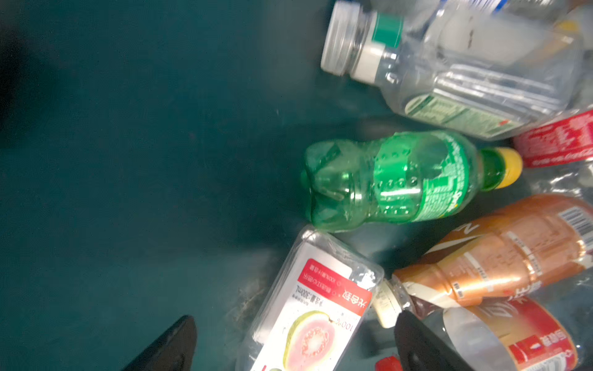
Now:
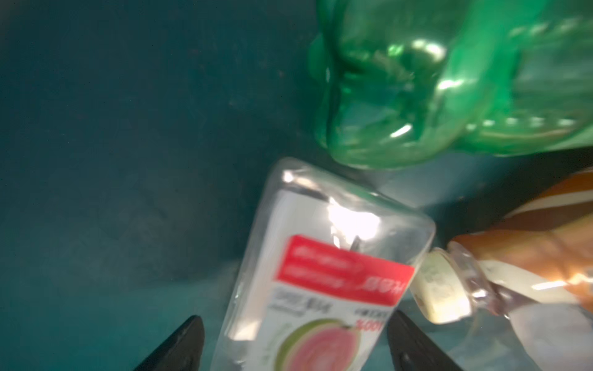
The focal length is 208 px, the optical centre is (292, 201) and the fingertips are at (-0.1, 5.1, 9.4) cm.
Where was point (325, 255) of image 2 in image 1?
[324, 272]
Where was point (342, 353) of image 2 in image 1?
[327, 339]
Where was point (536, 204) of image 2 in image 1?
[435, 248]
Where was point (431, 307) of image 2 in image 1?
[380, 314]
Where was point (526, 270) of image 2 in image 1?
[427, 286]
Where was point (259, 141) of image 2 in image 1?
[275, 217]
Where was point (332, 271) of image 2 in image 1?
[326, 282]
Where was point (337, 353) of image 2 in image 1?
[324, 338]
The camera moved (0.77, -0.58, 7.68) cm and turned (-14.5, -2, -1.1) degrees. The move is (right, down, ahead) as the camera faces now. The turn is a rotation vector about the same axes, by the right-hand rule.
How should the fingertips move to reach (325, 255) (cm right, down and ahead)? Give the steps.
In image 1: (324, 272)
Lens distortion: small, but non-square pixels can throw off triangulation
Depth ≈ 7.6 cm
Right of the camera ≈ 1.2 cm
Down from the camera ≈ 1.8 cm
From the fingertips = (right, down, depth) - fingertips = (1.2, 1.8, 7.6) - (-0.1, 5.1, 9.4) = (1.3, -3.3, -1.8) cm
Between the fingers? no
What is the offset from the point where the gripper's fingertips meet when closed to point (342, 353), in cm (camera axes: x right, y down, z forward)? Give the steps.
In image 1: (327, 339)
Lens distortion: small
Without the rotation = (327, 339) rotated by (14.5, 2, 1.1) degrees = (328, 274)
Shift in y = 274 - 353 = -79 px
Pixels from centre = 274 - 201 = 73 px
Depth = (focal length · move down - pixels from centre · move ahead) / shift = (208 · (-0.58) - 73 · 7.68) / (-79) = (-120.64 - 560.64) / (-79) = -681.28 / (-79) = 8.6 cm
Right of the camera ≈ 2.1 cm
Down from the camera ≈ 5.9 cm
From the fingertips = (right, down, depth) - fingertips = (2.1, 5.9, 8.6) - (-0.1, 5.1, 9.4) = (2.2, 0.8, -0.8) cm
Between the fingers? maybe
